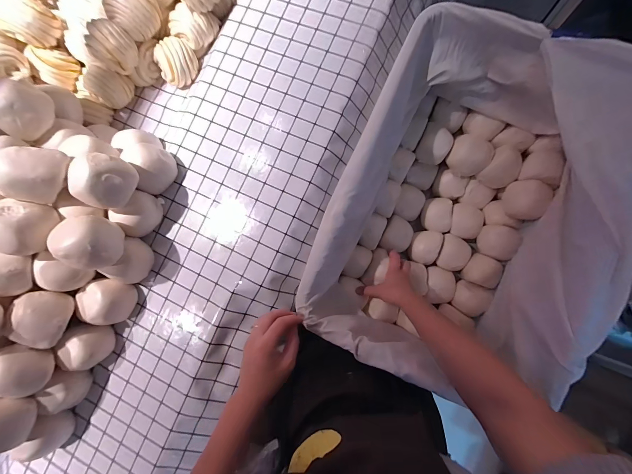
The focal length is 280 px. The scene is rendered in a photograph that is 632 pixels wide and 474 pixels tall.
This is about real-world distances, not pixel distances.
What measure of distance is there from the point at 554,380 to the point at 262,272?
490 millimetres

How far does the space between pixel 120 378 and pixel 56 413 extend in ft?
0.383

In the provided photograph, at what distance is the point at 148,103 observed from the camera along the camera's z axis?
2.158 ft

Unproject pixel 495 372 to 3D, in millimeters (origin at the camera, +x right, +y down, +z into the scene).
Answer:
(226, 170, 350)

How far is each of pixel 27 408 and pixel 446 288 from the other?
86.6 cm

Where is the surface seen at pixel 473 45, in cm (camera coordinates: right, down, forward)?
(28.8, -34.8, 51.6)

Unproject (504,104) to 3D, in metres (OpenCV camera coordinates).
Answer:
(0.421, -0.295, 0.628)

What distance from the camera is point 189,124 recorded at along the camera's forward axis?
594mm

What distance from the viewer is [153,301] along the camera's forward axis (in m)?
0.573

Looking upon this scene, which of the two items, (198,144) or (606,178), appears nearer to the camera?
(606,178)

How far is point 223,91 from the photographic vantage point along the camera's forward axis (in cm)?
58.0

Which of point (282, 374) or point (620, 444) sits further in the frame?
point (620, 444)

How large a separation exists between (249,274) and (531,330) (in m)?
0.503

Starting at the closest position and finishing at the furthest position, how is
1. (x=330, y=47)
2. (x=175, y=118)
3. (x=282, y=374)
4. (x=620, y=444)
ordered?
(x=282, y=374)
(x=330, y=47)
(x=175, y=118)
(x=620, y=444)

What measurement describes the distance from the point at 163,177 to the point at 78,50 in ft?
1.211

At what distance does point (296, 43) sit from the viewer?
564 mm

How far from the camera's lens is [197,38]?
599mm

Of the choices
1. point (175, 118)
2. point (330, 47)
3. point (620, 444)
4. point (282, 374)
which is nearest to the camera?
point (282, 374)

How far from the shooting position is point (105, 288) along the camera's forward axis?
20.39 inches

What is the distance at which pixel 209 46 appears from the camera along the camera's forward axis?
2.035 ft

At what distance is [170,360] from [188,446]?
172mm

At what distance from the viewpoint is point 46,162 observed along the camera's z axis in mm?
441

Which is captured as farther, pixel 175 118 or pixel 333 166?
pixel 175 118
